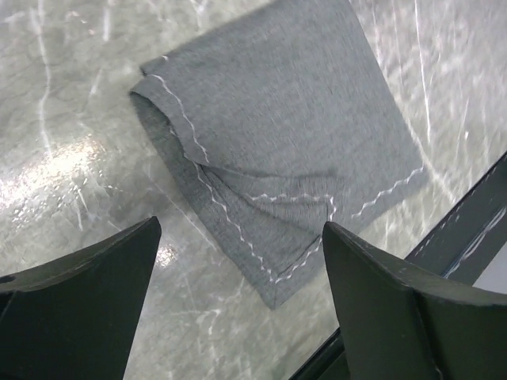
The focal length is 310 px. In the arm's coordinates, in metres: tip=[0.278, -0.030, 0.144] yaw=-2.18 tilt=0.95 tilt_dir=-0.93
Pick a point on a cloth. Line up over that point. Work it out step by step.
Cloth: pixel (272, 119)
Going straight down, the gripper lands at: (184, 211)
Error right in the picture: about 0.084 m
Error up in the picture: about 0.091 m
Picture right, in the arm's axes = (cos(yaw), sin(yaw)) = (cos(-2.18), sin(-2.18)) = (-0.572, -0.820)
Picture up, in the arm's axes = (-sin(yaw), cos(yaw)) = (0.820, -0.572)
Move = error right * picture right + error up * picture up = 0.084 * (-0.572, -0.820) + 0.091 * (0.820, -0.572) = (0.027, -0.121) m
New position = tip + move = (0.278, -0.030) + (0.027, -0.121) = (0.305, -0.151) m
Length of the move = sqrt(0.027^2 + (-0.121)^2) = 0.124 m
Lined up to begin with (within 0.02 m)? 0.124 >= 0.02, so no
